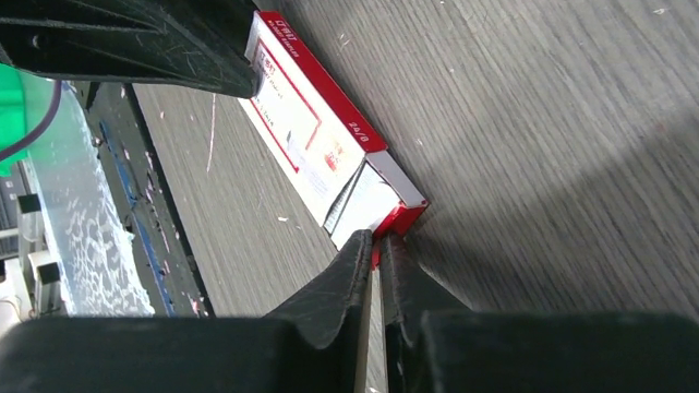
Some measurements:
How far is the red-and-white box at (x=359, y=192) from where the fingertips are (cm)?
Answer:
1.6 centimetres
